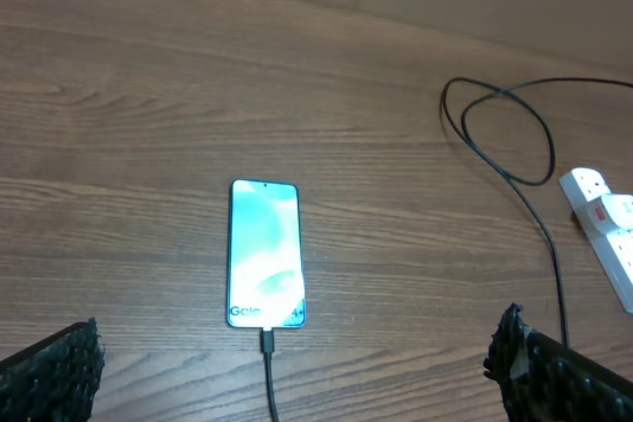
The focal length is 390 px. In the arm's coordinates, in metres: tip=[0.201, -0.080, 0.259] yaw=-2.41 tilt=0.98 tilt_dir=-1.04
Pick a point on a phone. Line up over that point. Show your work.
Phone: at (267, 283)
Where the gripper would land: (193, 395)
Error right in the image ≈ 0.060 m
Error up in the image ≈ 0.100 m
Image right, in the arm's axes = (cos(yaw), sin(yaw)) = (cos(-2.41), sin(-2.41)) = (-0.744, -0.668)
Image up, in the arm's axes = (-sin(yaw), cos(yaw)) = (0.668, -0.744)
Move = error right * image right + error up * image up = 0.060 * (-0.744, -0.668) + 0.100 * (0.668, -0.744) = (0.022, -0.114) m
New position = tip + move = (0.201, -0.080) + (0.022, -0.114) = (0.223, -0.194) m
Length of the move = sqrt(0.022^2 + (-0.114)^2) = 0.116 m
Lined up before moving (within 0.02 m)? 0.116 >= 0.02, so no
